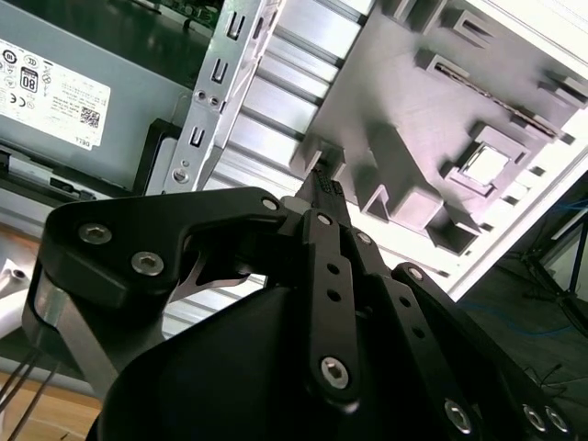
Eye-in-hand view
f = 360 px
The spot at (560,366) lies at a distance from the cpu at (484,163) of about 205.8 cm.
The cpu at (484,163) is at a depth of 36.0 cm.
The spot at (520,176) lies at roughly 38.7 cm from the camera.
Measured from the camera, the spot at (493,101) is 32.9 cm away.
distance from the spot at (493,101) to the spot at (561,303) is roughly 109.2 cm
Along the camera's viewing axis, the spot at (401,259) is 45.2 cm out.
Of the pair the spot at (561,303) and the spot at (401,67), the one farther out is the spot at (561,303).
